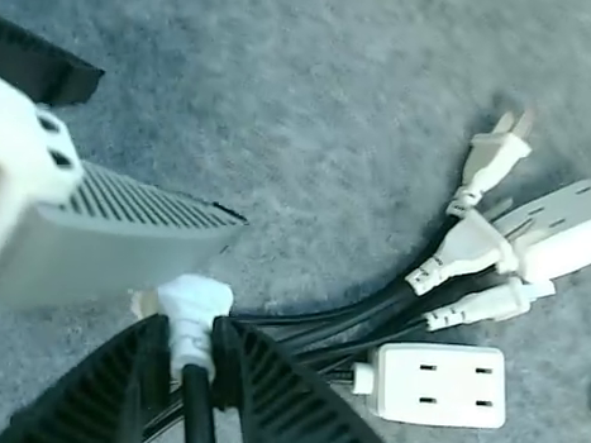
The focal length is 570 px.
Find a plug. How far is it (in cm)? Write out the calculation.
Pixel: (428, 384)
Edge pixels: (355, 380), (504, 388)
Apparent size = sqrt((504 - 355)^2 + (388 - 380)^2) = 149 px
Actual size: about 5.5 cm
Depth = focal length * actual size / apparent size = 570 * 5.5 / 149 = 21.0 cm
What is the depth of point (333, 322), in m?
0.233
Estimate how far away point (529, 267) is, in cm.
22.4
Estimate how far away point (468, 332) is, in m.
0.245
